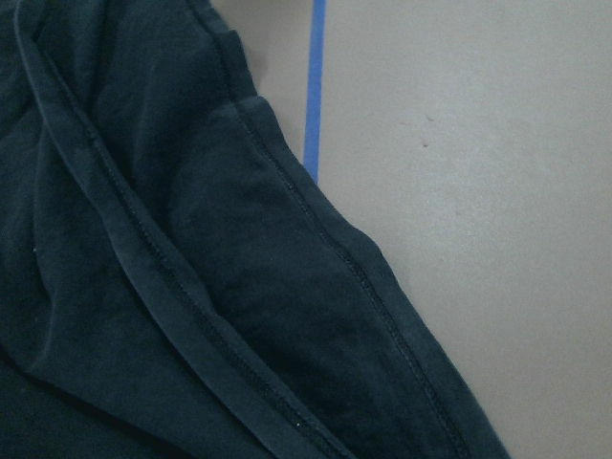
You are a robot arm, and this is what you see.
> Please report the distance between the lens and the surface at (553, 228).
a) 0.262 metres
b) 0.548 metres
a
> Taking 0.2 metres as the threshold, is the surface at (227, 164) beyond it from the camera?
a) No
b) Yes
b
> Is the camera closer to the surface at (526, 236) than to the surface at (288, 113)?
a) No
b) Yes
b
> how much farther is the surface at (455, 29) compared to the surface at (349, 202)
a) 0.034 metres
b) 0.053 metres
b
> How far is the surface at (391, 73) from where the picture was taken?
a) 0.087 metres
b) 0.314 metres
c) 0.046 metres
d) 0.165 metres
b
